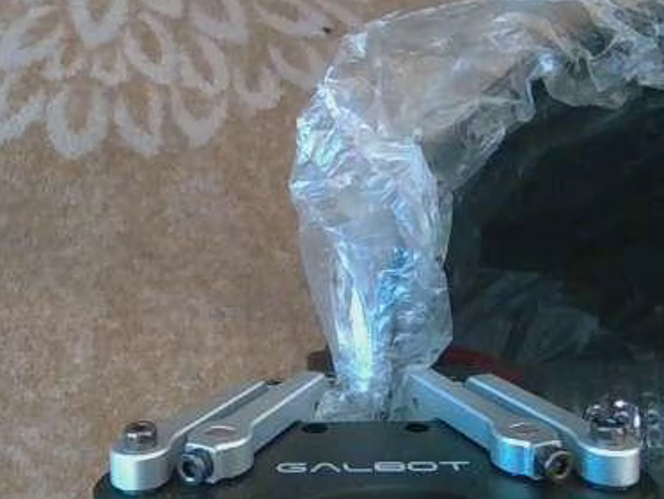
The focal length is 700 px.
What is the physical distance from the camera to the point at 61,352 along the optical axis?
424 millimetres

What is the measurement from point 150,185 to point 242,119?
84mm

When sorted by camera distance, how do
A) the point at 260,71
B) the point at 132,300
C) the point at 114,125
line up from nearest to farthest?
the point at 132,300 → the point at 114,125 → the point at 260,71

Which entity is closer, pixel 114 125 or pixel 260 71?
pixel 114 125

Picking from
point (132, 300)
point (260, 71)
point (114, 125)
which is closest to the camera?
point (132, 300)

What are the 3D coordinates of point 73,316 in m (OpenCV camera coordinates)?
(-0.160, 0.042, 0.433)

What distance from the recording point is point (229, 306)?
0.456 meters

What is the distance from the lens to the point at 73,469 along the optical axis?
1.328ft

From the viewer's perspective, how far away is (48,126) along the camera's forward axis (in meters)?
0.471

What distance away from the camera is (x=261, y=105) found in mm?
511

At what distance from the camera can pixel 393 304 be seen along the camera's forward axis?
0.585 feet

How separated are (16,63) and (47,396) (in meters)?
0.236

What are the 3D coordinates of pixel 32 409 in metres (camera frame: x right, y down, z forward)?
(-0.175, 0.093, 0.411)

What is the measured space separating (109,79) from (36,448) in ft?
0.830

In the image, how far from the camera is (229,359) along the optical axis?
0.445 m

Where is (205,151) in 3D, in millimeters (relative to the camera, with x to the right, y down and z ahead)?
(-90, -69, 489)

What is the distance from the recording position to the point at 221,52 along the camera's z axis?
0.519m

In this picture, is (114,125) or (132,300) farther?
(114,125)

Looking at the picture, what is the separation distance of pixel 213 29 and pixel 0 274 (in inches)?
9.32

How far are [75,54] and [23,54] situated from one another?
35mm

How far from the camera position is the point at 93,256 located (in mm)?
448

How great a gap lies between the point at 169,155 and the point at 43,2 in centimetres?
15.7
